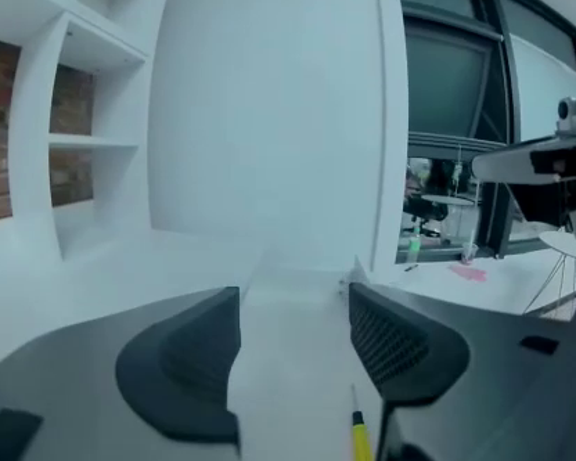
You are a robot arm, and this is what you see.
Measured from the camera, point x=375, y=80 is 24.7 in away.
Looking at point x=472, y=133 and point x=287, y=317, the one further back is point x=472, y=133.
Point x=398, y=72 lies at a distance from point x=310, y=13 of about 17.2 in.
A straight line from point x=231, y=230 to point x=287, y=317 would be 19.7 in long.
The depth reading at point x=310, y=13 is 21.8 in.
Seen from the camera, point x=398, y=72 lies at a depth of 23.6 in.
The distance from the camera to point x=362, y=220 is 31.7 in.
